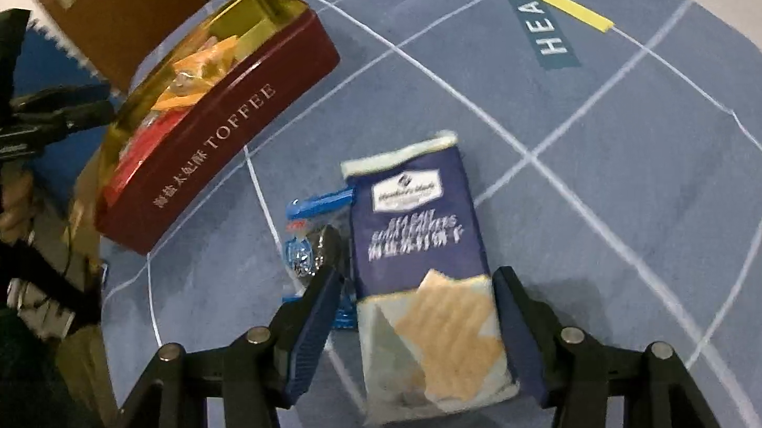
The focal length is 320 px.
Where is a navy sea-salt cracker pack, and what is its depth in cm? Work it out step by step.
Pixel: (420, 243)
Opposite edges: (357, 298), (487, 262)
Size in the image = √((487 - 357)² + (298 - 262)²) = 135 px
Real size ≈ 4.7 cm
Depth = focal length × real size / size in the image = 320 × 4.7 / 135 = 11.1 cm
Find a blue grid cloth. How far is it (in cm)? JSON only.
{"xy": [656, 165], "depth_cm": 12.6}
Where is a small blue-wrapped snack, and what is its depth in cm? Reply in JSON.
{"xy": [310, 243], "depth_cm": 13.5}
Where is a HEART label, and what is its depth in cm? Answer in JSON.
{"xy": [546, 18], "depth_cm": 19.1}
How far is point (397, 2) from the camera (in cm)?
24.2
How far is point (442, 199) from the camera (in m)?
0.122
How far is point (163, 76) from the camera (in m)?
0.256
